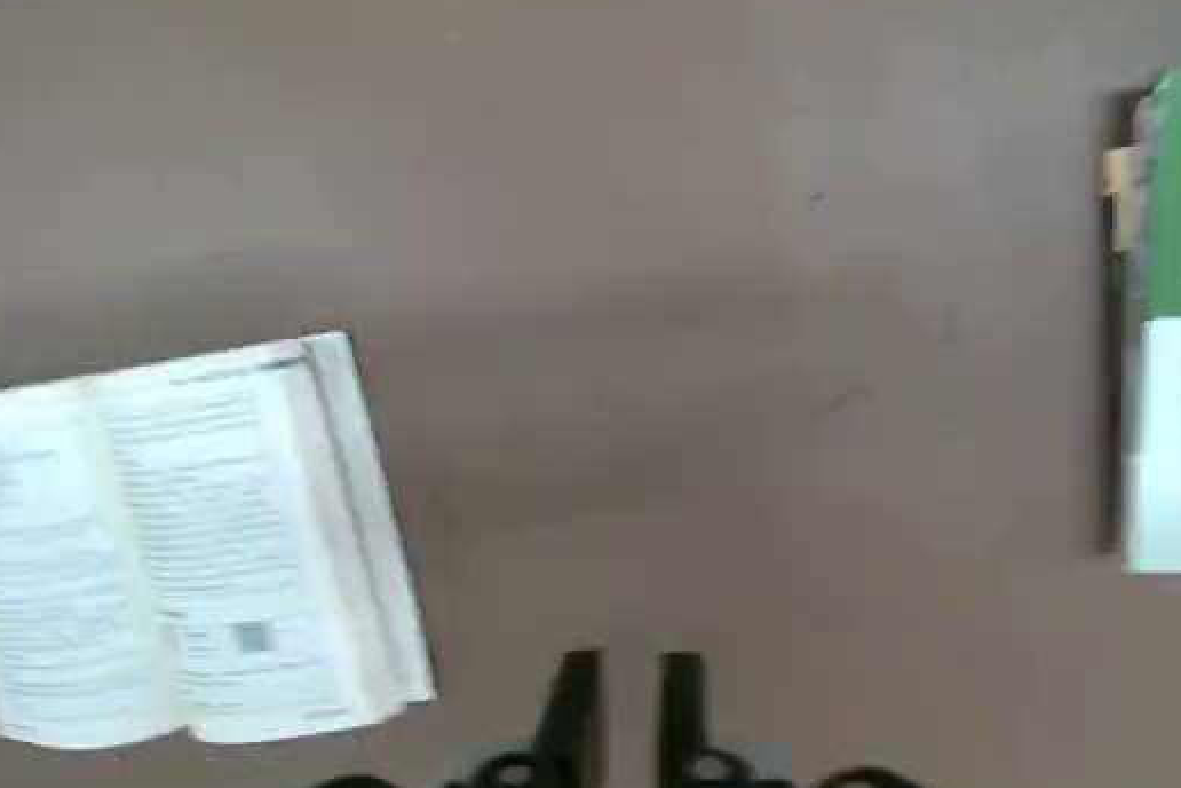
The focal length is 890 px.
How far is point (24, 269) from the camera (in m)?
0.556
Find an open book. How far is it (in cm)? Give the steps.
Position in the image: (181, 537)
Edges: (142, 367), (208, 743)
Apparent size = √((208 - 142)² + (743 - 367)²) = 382 px
True size ≈ 24.4 cm
Depth = focal length × true size / apparent size = 890 × 24.4 / 382 = 56.8 cm
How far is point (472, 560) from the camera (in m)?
0.543
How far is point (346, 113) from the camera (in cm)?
50.0
